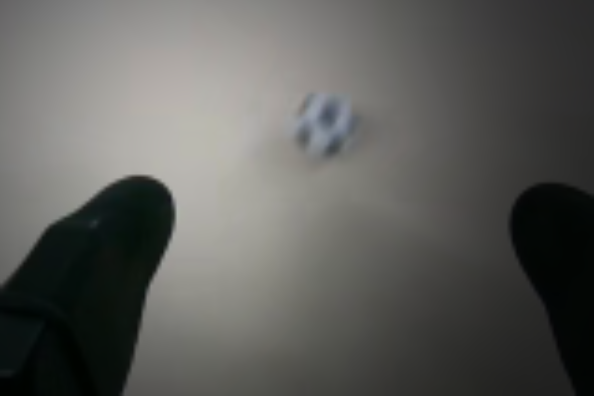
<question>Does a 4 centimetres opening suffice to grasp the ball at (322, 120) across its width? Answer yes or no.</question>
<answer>Yes.</answer>
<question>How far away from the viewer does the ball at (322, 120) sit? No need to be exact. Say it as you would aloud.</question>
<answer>Twenty centimetres.</answer>
